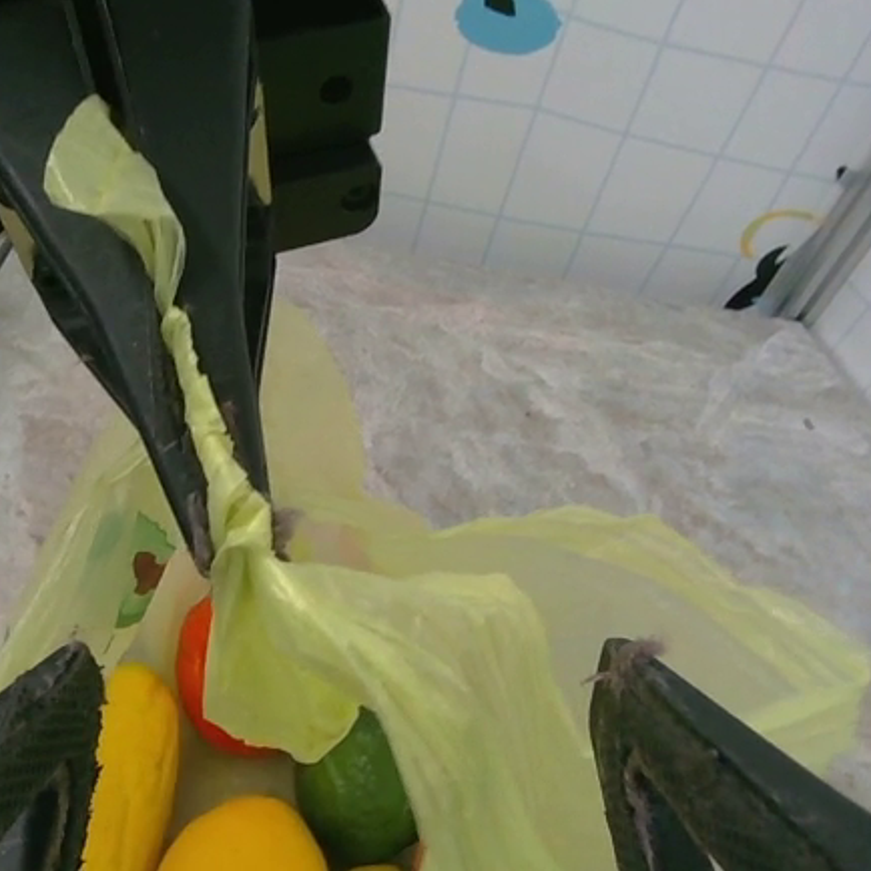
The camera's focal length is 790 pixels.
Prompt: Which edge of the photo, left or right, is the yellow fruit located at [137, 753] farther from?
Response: right

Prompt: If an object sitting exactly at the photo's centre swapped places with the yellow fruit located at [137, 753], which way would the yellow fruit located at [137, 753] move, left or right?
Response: right

